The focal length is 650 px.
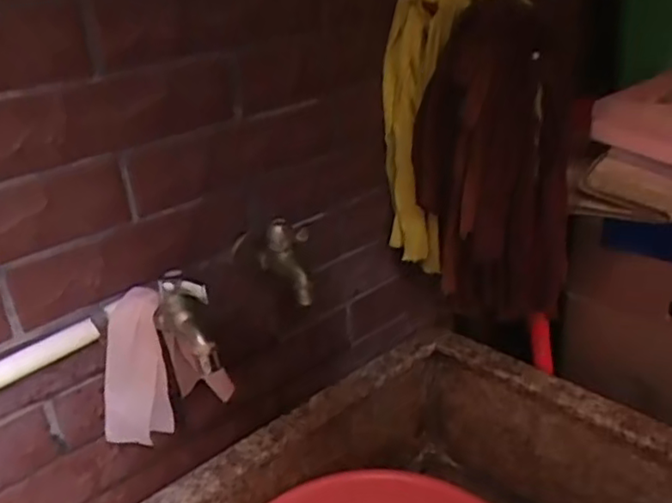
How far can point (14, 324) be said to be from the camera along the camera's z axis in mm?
540

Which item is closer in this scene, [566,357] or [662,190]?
[662,190]

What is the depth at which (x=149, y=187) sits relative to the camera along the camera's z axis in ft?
1.925

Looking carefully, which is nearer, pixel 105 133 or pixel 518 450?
pixel 105 133

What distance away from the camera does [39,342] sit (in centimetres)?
54.6

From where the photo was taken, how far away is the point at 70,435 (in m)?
0.601

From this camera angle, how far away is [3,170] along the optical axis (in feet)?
1.642

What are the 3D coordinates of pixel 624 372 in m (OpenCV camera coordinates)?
(0.364, 0.152, 0.824)

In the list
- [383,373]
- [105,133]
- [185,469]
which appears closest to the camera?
[105,133]

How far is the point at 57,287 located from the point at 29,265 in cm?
3.1

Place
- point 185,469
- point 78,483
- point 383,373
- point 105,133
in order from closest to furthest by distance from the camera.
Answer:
1. point 105,133
2. point 78,483
3. point 185,469
4. point 383,373

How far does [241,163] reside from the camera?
672 mm

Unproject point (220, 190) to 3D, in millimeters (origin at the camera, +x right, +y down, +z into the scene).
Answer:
(-115, -60, 649)

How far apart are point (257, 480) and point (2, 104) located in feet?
1.601

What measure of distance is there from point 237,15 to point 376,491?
1.845 feet

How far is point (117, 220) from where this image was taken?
0.572 m

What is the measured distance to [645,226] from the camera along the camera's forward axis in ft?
2.484

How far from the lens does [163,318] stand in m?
0.535

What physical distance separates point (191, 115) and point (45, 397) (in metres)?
0.286

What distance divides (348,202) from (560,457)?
0.422m

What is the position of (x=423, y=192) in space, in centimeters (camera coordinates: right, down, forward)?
(9.7, -6.6, 72.9)

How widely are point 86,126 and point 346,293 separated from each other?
1.251 feet

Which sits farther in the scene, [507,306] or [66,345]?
[507,306]
